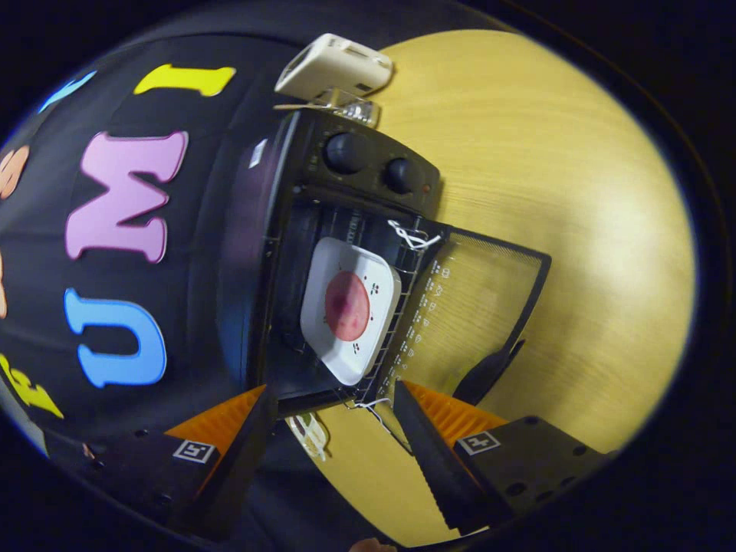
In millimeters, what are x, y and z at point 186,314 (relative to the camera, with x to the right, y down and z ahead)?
(-472, 117, 514)

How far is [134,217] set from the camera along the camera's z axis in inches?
14.63

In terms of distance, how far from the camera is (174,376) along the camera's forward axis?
0.49 meters

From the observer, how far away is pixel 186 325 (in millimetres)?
515

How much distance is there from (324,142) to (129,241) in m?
0.57

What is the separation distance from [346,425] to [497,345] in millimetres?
288

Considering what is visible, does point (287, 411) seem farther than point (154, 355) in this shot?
No

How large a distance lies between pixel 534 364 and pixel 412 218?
21.5 centimetres

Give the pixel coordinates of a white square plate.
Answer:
[349, 310]

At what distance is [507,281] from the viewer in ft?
0.73

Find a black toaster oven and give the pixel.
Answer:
[366, 165]

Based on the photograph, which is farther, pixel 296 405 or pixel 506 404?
pixel 296 405

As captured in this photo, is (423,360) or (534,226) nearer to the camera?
(534,226)

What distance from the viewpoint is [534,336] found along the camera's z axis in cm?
19.1

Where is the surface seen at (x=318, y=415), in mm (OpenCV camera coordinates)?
(-84, 305, 390)

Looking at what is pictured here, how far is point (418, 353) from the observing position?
28.0cm

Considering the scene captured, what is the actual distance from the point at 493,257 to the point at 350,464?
1.423ft

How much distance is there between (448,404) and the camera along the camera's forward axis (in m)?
0.11

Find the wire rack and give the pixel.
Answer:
(400, 307)

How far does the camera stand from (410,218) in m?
0.25
